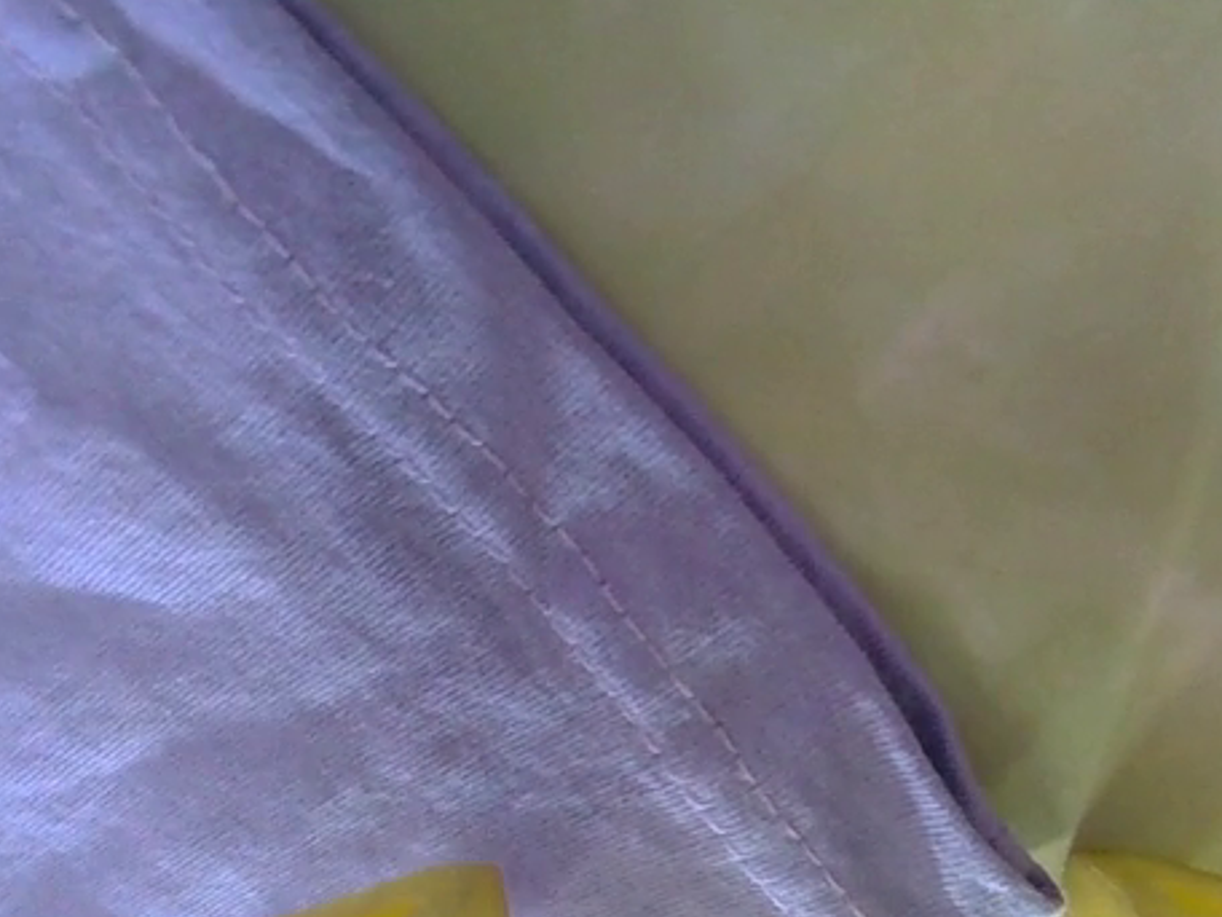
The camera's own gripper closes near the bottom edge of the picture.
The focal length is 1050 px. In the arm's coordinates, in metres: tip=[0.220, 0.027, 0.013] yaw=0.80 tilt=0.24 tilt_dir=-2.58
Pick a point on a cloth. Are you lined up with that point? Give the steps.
Cloth: at (336, 569)
Where the gripper would land: (792, 893)
Gap right in the image ~ -0.041 m
Gap up in the image ~ 0.029 m
Image right, in the arm's axes = (cos(yaw), sin(yaw)) = (cos(0.80), sin(0.80)) = (0.697, 0.717)
Image up, in the arm's axes = (-sin(yaw), cos(yaw)) = (-0.717, 0.697)
Move = gap right * image right + gap up * image up = -0.041 * (0.697, 0.717) + 0.029 * (-0.717, 0.697) = (-0.049, -0.009) m
Goal = tip + move = (0.220, 0.027) + (-0.049, -0.009) = (0.171, 0.018) m
Distance to move = sqrt((-0.049)**2 + (-0.009)**2) = 0.050 m
Lined up (within 0.02 m)? 0.050 >= 0.02, so no
